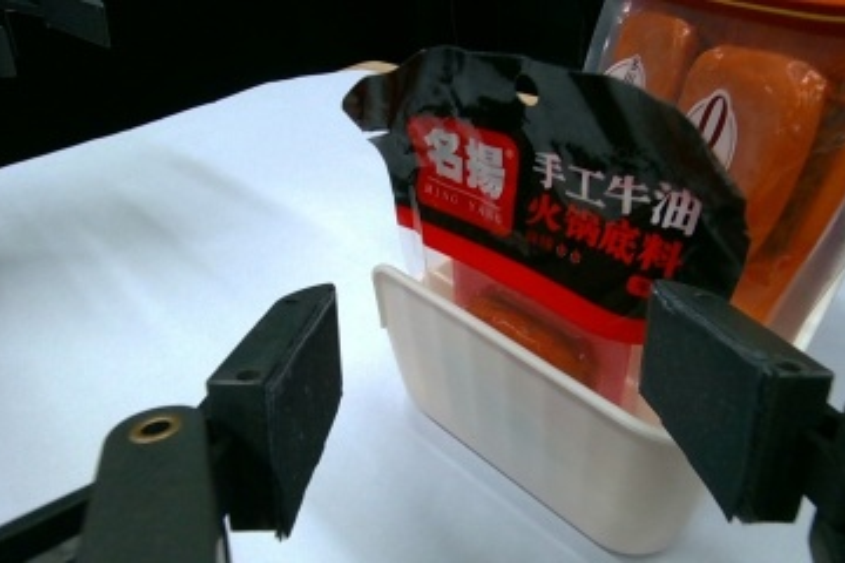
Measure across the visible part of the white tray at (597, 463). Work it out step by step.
Actual size ~ 12.1 cm
Edges: (389, 340), (686, 520)
Apparent size = sqrt((686 - 389)**2 + (520 - 340)**2) = 347 px
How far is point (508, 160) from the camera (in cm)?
14.5
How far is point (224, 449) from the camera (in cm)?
6.2
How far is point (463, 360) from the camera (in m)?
0.172
